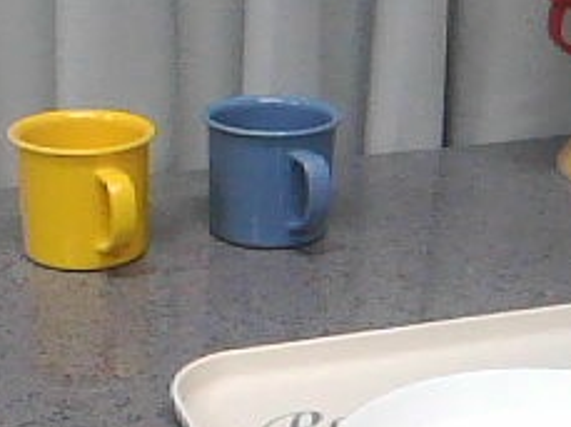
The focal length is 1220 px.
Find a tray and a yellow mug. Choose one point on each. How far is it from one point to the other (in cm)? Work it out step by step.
Tray: at (260, 408), depth ≈ 50.1 cm
Yellow mug: at (83, 158), depth ≈ 61.7 cm
Gap across the image ≈ 14.0 cm
Depth gap = 61.7 - 50.1 = 11.6 cm
Straight-line distance = sqrt(gap across the image^2 + depth gap^2) = sqrt(14.0^2 + 11.6^2) = 18.2 cm
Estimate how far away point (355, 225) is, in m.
0.707
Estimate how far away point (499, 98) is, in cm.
85.4
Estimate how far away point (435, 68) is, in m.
0.824
